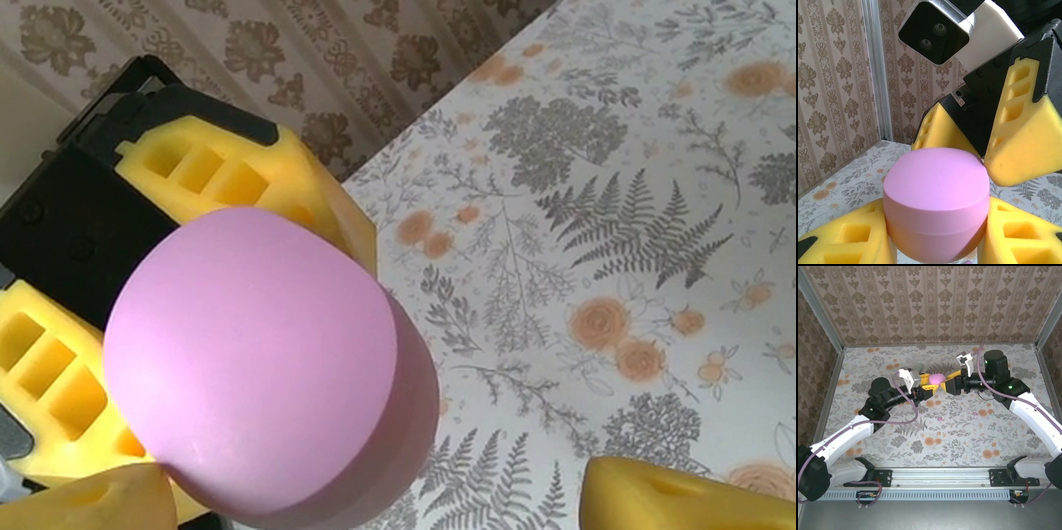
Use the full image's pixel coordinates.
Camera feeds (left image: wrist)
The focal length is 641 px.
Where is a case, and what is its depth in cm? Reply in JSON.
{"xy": [252, 362], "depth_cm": 9.1}
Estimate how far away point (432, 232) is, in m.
0.594
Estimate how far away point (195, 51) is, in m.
0.671
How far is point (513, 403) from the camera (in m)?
0.443
